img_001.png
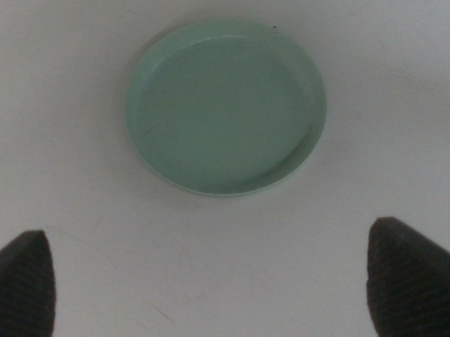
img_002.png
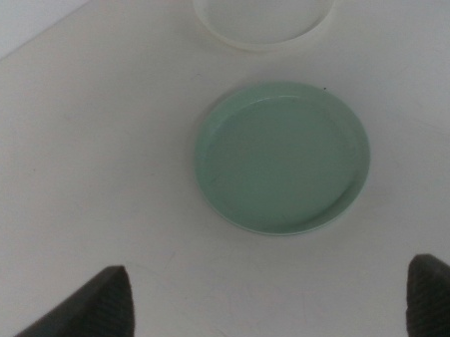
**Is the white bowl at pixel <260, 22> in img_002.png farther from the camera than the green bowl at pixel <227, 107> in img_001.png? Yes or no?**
Yes.

